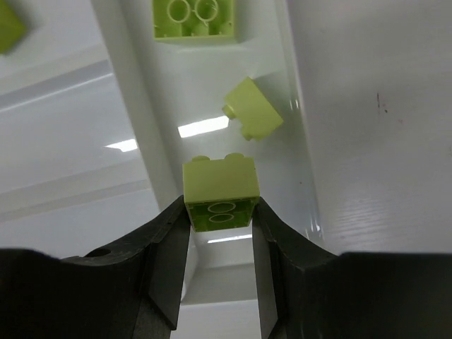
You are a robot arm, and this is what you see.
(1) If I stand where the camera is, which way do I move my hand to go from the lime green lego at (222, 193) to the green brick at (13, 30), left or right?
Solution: Left
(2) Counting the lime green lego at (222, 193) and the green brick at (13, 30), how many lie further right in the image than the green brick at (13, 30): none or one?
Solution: One
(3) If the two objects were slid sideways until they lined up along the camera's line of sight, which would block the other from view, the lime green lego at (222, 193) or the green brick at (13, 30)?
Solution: The lime green lego
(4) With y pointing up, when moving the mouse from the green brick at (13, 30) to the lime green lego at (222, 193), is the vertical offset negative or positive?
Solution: Negative
